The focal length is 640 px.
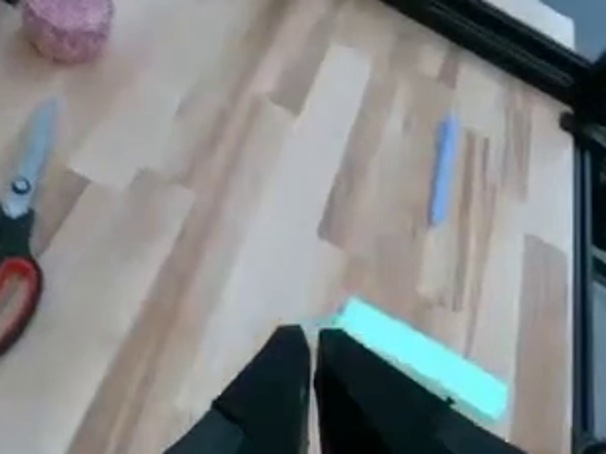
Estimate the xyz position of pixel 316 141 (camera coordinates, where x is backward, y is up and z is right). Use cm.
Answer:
(-56.6, 7.5, 1.1)

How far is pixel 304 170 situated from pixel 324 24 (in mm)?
209

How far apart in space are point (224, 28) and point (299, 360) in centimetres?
55.8

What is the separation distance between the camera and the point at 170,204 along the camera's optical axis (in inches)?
18.30

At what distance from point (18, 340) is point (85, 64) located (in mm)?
244

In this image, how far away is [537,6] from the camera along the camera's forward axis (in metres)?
0.861

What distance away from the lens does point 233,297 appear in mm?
443

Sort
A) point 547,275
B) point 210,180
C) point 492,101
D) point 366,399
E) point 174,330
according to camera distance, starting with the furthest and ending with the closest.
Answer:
point 492,101, point 547,275, point 210,180, point 174,330, point 366,399

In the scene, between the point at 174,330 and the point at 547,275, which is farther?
the point at 547,275

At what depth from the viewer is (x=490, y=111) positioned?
0.707 metres

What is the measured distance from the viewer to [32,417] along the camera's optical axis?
1.124ft

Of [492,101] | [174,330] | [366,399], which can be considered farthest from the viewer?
[492,101]

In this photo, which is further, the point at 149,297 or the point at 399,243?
the point at 399,243

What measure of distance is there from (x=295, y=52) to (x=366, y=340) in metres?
0.324

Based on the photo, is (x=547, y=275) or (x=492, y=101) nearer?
(x=547, y=275)

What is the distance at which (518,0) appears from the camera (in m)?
0.838

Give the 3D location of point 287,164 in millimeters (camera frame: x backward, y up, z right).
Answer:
(-536, 51, -14)

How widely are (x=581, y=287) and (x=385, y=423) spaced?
1.923 ft

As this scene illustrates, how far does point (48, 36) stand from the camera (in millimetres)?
466

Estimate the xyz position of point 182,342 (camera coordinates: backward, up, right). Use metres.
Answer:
(-0.408, -0.075, -0.079)

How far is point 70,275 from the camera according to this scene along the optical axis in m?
0.400

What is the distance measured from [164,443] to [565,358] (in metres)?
0.351

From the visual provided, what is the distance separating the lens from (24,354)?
36.0cm
